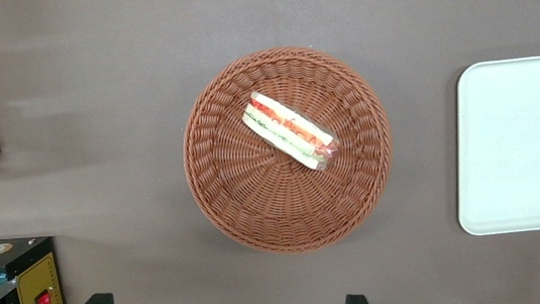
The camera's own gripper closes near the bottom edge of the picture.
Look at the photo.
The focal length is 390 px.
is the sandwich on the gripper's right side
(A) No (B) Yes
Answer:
(B) Yes
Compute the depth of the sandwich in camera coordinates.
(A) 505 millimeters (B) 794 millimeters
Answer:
(A) 505 millimeters
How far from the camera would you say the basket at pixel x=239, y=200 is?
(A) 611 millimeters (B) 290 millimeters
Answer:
(A) 611 millimeters
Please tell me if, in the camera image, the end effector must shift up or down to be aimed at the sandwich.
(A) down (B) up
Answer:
(B) up
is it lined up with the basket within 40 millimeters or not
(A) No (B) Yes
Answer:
(A) No
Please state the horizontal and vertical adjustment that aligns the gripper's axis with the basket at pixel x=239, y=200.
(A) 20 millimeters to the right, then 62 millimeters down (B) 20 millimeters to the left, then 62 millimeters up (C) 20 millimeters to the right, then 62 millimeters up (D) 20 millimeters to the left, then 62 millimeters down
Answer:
(D) 20 millimeters to the left, then 62 millimeters down
